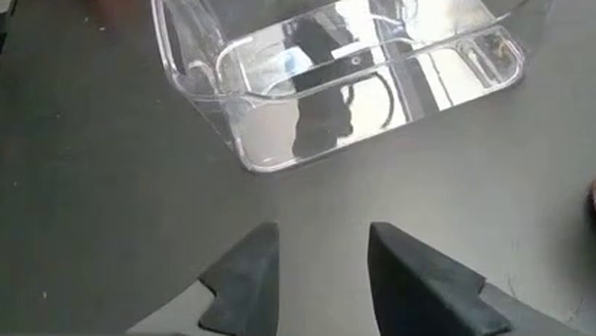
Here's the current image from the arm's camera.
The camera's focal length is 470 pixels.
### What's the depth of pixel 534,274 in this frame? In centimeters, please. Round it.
I'd estimate 28 centimeters.

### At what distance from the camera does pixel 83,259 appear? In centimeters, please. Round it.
Looks like 34 centimeters.

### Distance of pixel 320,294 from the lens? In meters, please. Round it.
The depth is 0.30 meters.

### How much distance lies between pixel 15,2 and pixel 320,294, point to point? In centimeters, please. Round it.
roughly 51 centimeters

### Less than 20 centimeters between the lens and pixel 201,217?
No

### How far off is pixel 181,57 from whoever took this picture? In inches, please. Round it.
Looks like 13 inches.

